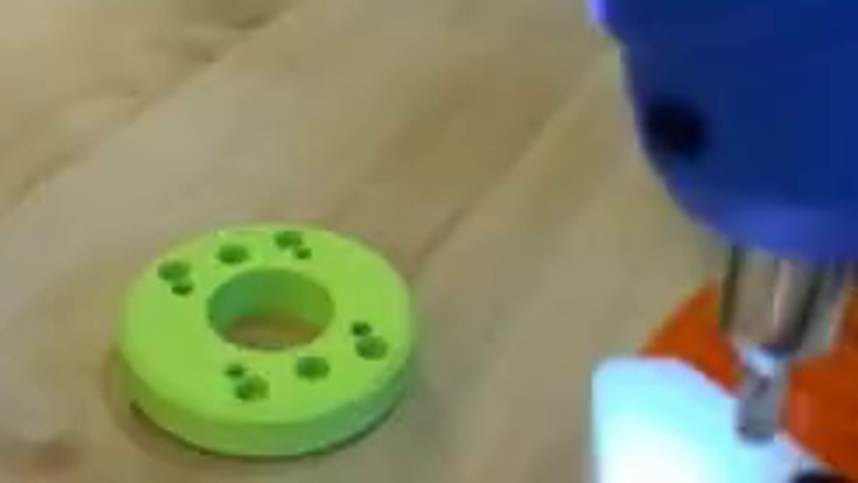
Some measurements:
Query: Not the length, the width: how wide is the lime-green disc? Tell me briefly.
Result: 0.085 m
